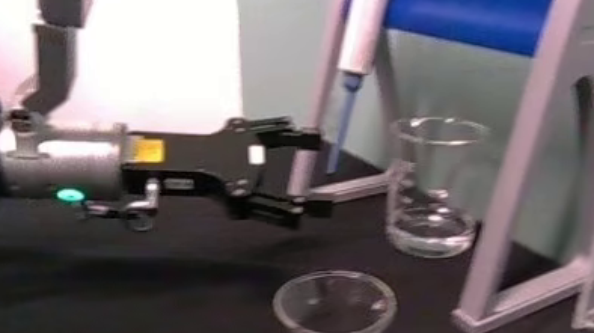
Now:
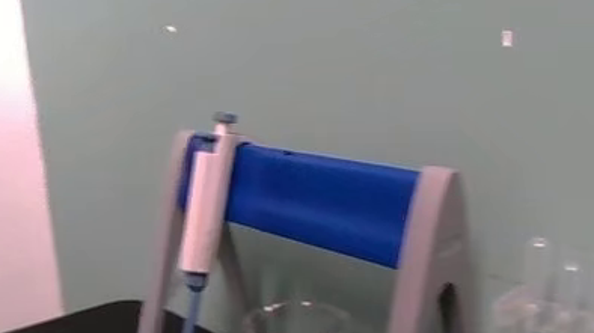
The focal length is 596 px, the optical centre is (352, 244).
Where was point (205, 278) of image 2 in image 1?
[361, 79]
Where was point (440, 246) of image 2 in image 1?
[582, 33]
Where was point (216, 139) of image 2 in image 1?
out of view
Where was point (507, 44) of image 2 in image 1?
out of view
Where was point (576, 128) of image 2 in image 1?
out of view
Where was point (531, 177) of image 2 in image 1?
out of view
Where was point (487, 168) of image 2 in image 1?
out of view
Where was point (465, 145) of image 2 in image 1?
out of view
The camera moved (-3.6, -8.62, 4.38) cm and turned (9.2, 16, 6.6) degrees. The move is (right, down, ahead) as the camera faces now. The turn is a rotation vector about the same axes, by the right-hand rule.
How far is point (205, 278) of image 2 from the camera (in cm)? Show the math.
Match in image 1: (361, 79)
Lens distortion: small
Corrected for the turn = (361, 79) rotated by (-9.2, -16, -6.6) degrees = (179, 184)
Shift in y = 184 − 278 = -94 px
Pixels from centre = 184 − 244 = -60 px
Depth = (focal length × move down − pixels from centre × move ahead) ÷ shift = (596 × (-8.62) − (-60) × 4.38) ÷ (-94) = (-5137.52 − (-262.8)) ÷ (-94) = -4874.72 ÷ (-94) = 51.9 cm
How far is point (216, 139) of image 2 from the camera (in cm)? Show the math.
Match in image 1: out of view, so can't triangulate
Depth by eye ≈ 49.5 cm
